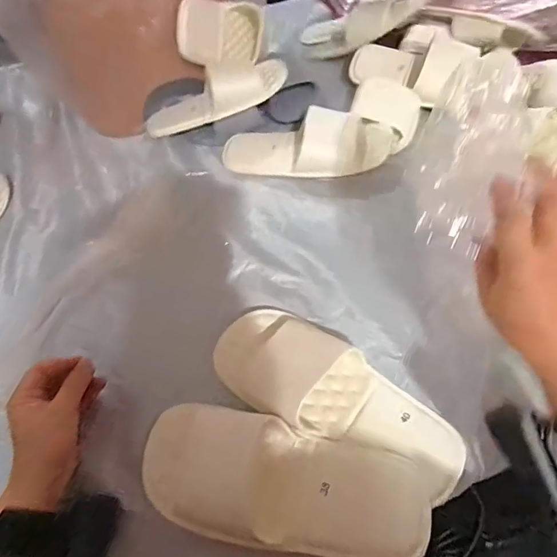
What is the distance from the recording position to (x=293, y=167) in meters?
0.59

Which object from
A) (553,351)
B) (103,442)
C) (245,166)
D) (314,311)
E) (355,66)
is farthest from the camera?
(355,66)

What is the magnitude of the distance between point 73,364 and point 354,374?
27.8 cm

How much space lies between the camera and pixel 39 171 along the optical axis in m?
0.63

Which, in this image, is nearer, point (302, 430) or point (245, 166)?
point (302, 430)

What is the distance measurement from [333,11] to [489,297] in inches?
32.06

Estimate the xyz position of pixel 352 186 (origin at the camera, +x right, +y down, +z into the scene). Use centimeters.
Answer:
(10.2, -12.8, 56.8)

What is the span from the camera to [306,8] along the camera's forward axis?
84.8cm

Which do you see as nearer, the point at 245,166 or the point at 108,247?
the point at 108,247

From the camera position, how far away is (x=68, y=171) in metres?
0.63

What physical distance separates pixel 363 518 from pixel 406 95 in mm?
585

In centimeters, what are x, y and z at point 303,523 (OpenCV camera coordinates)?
(2.2, 21.1, 35.3)

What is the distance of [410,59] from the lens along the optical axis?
0.68m

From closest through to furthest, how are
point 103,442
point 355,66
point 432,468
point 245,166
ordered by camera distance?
point 432,468, point 103,442, point 245,166, point 355,66

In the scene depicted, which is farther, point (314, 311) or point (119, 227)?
point (119, 227)

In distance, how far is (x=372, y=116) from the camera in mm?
621

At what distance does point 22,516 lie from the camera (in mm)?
329

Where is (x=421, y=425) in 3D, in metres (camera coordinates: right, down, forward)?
(0.136, 0.139, 0.388)

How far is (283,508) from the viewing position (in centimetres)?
35.9

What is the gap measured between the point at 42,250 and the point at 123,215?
116 millimetres

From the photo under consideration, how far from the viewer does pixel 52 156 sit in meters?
0.64

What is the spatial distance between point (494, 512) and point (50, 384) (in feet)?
1.76

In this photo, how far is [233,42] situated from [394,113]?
0.28 meters
